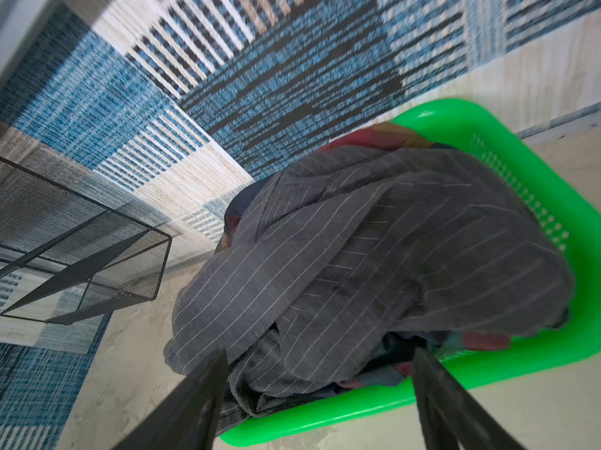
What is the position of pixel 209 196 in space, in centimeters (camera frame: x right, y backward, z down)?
(-16.0, -46.4, -4.8)

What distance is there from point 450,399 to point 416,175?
5.06 inches

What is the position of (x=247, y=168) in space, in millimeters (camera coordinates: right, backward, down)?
(-81, -406, -83)

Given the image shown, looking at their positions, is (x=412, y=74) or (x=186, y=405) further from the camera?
(x=412, y=74)

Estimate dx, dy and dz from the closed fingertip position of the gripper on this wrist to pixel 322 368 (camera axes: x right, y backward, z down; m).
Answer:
(0.010, -0.086, 0.046)

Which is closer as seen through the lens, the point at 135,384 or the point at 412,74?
the point at 412,74

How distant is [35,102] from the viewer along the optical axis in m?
0.337

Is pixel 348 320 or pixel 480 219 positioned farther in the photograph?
pixel 348 320

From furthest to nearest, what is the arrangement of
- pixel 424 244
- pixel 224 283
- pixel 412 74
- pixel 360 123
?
1. pixel 360 123
2. pixel 412 74
3. pixel 224 283
4. pixel 424 244

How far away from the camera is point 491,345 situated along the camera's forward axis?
0.164 metres

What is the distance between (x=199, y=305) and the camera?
208mm

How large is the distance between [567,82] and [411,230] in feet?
0.928

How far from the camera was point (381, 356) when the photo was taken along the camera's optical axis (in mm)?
195

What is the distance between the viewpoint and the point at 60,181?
0.454 metres

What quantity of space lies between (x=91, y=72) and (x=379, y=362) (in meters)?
0.409

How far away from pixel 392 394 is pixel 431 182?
145mm

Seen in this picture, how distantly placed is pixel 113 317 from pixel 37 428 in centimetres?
24.0

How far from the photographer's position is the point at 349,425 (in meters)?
0.275

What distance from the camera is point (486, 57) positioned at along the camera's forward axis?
0.252 m

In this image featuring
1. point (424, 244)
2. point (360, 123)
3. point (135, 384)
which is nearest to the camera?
point (424, 244)

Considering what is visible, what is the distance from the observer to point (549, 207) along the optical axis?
0.585ft

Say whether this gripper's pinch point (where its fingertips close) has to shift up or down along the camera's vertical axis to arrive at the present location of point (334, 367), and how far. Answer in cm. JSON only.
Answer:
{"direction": "down", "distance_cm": 4.5}

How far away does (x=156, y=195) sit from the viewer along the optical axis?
1.547ft

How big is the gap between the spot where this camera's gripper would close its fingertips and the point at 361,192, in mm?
103

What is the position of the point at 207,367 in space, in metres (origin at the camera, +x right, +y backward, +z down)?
(-0.029, -0.084, 0.043)

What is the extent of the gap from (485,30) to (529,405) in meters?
0.325

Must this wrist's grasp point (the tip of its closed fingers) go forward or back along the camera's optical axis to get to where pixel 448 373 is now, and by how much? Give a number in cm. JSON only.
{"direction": "back", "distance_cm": 1.9}
